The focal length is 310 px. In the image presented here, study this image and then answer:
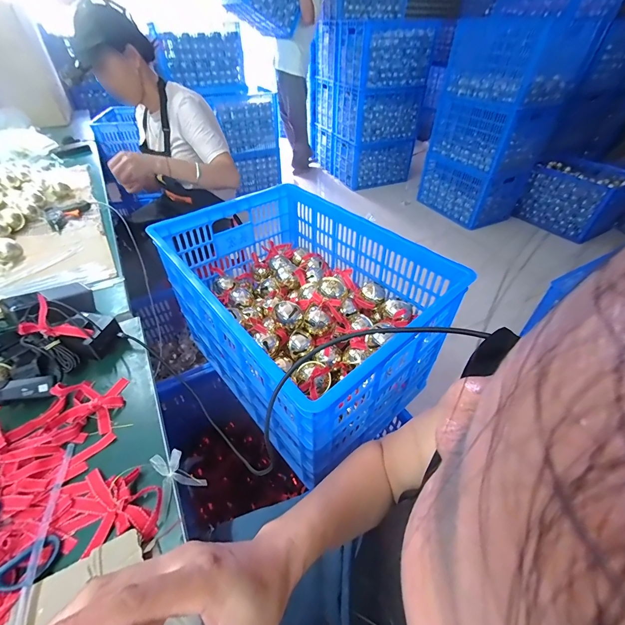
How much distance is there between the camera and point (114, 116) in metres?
1.89

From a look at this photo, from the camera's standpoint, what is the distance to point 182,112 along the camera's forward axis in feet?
3.24

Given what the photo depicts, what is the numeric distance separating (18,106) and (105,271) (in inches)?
66.52

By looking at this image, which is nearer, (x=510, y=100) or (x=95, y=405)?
(x=95, y=405)

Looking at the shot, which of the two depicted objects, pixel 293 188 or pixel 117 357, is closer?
pixel 117 357

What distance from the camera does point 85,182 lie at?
112.3cm

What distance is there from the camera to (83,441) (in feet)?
1.44

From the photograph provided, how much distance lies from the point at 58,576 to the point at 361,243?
2.633ft

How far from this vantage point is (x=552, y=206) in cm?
212.2

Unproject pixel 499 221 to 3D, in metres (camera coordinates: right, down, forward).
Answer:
(1.450, -0.705, 2.376)

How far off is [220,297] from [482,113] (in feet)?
7.17

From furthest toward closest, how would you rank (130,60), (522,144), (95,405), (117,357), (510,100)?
1. (522,144)
2. (510,100)
3. (130,60)
4. (117,357)
5. (95,405)

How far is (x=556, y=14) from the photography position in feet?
5.85

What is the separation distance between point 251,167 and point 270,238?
1.88 meters

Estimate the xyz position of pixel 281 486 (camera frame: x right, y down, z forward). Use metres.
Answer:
(-0.101, 0.572, 1.007)

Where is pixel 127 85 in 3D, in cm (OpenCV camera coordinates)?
(-59.0, -72.5, 98.0)

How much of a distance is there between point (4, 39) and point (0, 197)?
126.0 centimetres

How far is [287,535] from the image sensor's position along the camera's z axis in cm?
25.3

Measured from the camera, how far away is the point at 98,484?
1.283 feet

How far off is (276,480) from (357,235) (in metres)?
0.84

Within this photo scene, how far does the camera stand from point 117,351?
56.8 cm

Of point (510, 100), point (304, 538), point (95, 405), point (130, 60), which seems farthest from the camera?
point (510, 100)
